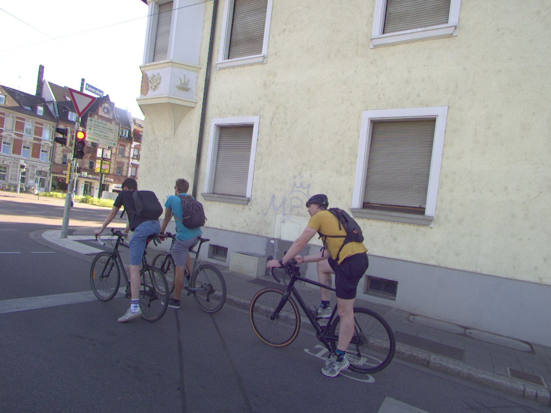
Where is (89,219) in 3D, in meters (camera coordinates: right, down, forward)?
(-10.03, 0.66, 18.17)

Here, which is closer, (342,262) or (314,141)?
(342,262)

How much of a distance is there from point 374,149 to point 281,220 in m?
2.46

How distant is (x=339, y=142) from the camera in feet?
23.4

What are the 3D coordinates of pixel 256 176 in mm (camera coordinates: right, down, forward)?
(-446, -680, 8096)

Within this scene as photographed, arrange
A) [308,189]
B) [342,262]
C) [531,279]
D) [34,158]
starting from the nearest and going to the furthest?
[342,262] < [531,279] < [308,189] < [34,158]

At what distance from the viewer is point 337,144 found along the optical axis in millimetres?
7113

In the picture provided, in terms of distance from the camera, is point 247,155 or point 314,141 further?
point 247,155

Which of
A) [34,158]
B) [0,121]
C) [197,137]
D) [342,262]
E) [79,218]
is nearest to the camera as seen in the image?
[342,262]

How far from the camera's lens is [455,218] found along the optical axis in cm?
595

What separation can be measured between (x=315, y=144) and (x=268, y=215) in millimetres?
1879

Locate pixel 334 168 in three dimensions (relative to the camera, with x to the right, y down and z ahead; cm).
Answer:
(122, -76, 713)

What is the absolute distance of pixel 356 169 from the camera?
6.88 metres

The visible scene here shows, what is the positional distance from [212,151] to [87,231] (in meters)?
6.68

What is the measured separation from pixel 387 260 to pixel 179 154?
6.17 metres

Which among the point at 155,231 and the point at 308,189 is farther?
the point at 308,189

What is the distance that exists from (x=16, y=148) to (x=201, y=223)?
58.9 metres

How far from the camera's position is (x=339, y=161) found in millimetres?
7083

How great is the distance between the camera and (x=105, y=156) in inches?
1308

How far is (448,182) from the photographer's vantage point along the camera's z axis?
19.8 ft

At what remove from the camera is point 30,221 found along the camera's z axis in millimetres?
13490

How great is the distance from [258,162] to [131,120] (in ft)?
222

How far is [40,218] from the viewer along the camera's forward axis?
14894mm
